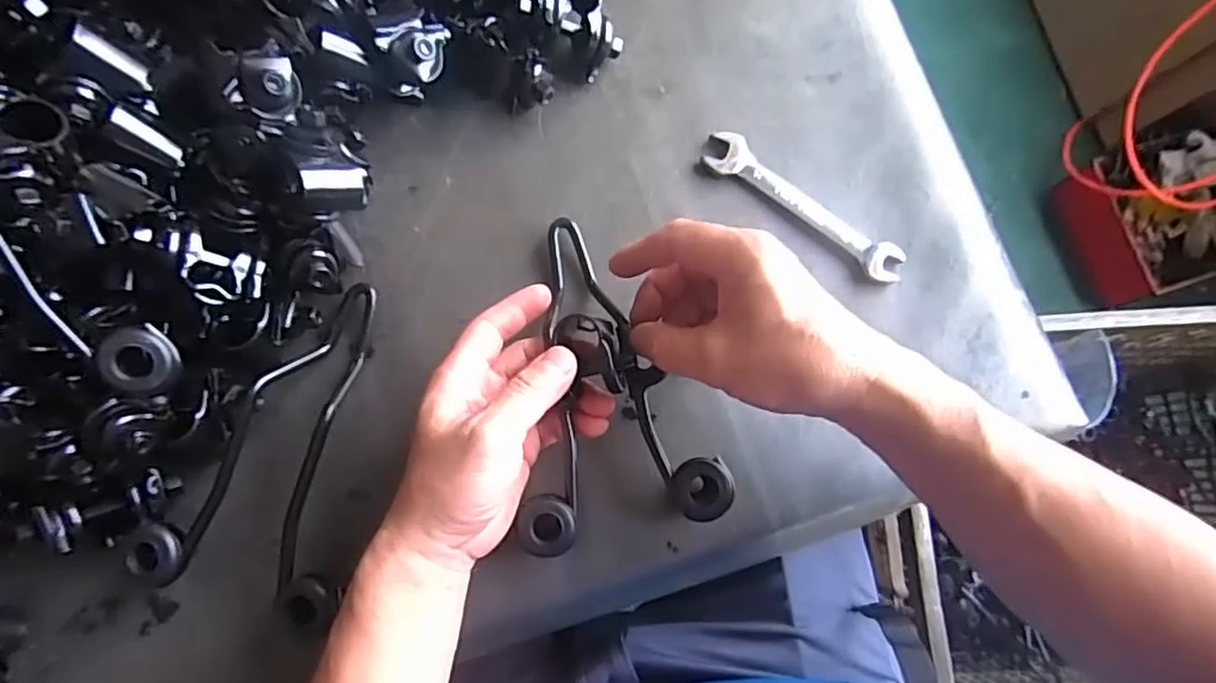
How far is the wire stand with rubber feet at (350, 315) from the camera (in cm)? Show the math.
Edge pixels: (371, 284), (275, 602)
Actual span across the view ≈ 18.7 cm
Span in the image = √((371 − 275)² + (602 − 284)²) = 332 px
Focal length ≈ 640 px
Distance = focal length × actual span / span in the image = 640 × 18.7 / 332 = 36.0 cm
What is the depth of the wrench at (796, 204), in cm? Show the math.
Edge pixels: (705, 142), (900, 270)
Actual span across the view ≈ 14.9 cm
Span in the image = √((900 − 705)² + (270 − 142)²) = 233 px
Distance = focal length × actual span / span in the image = 640 × 14.9 / 233 = 40.9 cm
